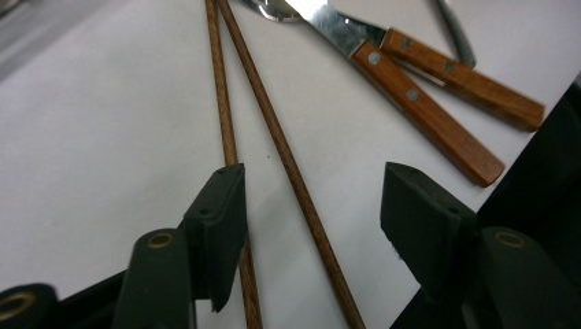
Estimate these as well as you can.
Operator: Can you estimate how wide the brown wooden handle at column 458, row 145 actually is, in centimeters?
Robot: 1.4 cm
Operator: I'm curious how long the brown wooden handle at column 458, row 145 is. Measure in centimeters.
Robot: 9.6 cm
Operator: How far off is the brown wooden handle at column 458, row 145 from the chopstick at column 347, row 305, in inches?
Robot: 3.8 in
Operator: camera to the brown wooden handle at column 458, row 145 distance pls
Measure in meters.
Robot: 0.151 m
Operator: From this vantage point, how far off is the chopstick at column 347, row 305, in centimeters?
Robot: 14.1 cm
